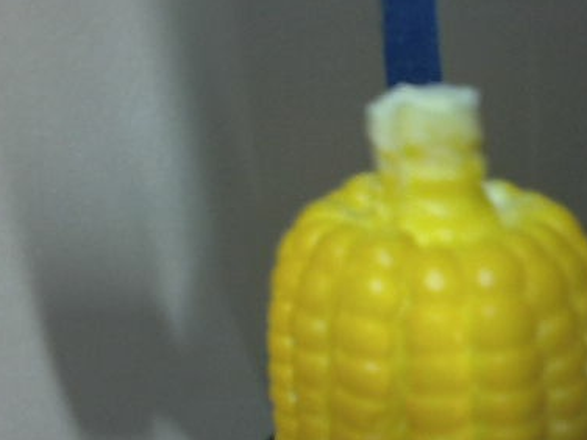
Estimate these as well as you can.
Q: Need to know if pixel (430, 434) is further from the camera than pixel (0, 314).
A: No.
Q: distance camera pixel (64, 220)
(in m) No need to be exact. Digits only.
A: 0.15
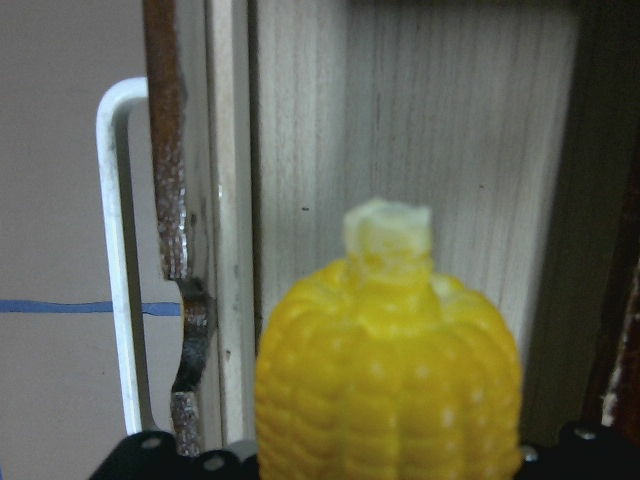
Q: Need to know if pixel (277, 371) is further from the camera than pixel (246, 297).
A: No.
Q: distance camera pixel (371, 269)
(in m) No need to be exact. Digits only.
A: 0.12
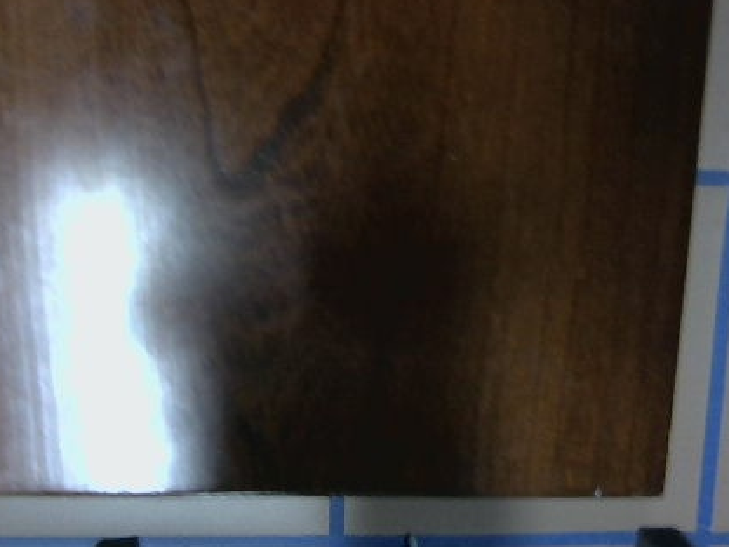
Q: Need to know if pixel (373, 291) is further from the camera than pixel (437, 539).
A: No.
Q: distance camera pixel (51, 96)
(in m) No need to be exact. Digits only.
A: 0.27
